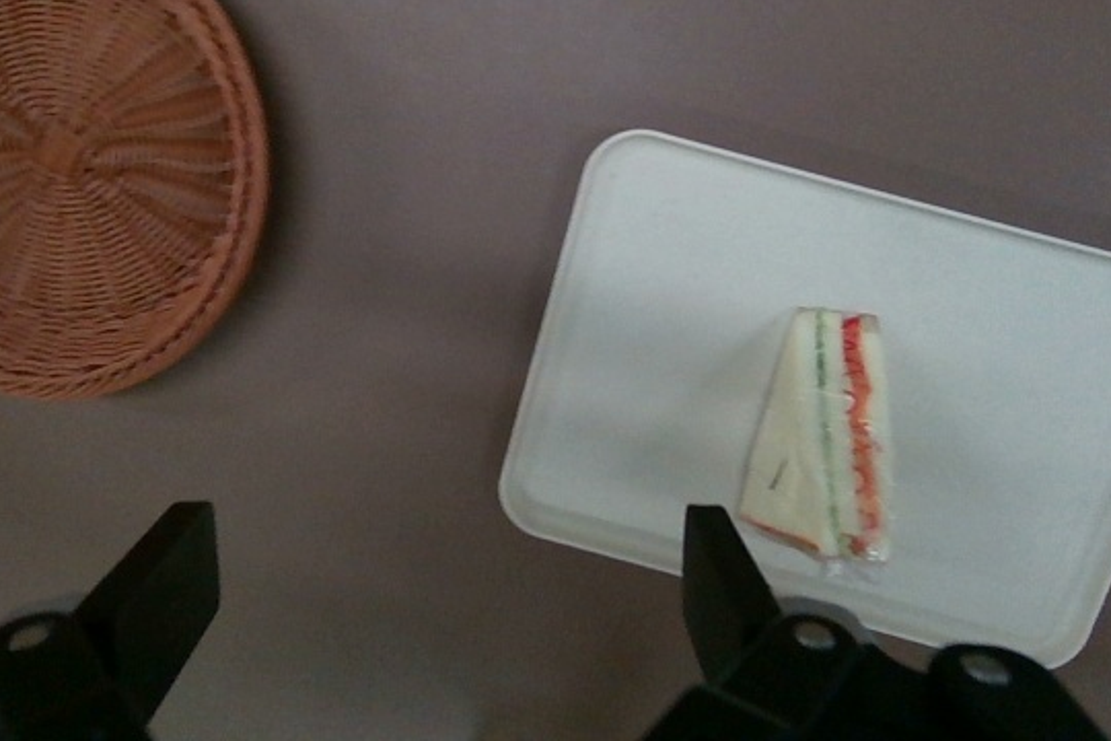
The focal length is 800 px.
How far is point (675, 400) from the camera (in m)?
0.498
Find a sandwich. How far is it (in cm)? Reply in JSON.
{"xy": [828, 433], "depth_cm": 43.7}
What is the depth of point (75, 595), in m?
0.557
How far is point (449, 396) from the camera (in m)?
0.511
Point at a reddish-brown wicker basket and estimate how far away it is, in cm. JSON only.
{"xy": [40, 138], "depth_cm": 49.7}
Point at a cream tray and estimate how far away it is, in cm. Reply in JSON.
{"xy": [675, 330], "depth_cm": 49.1}
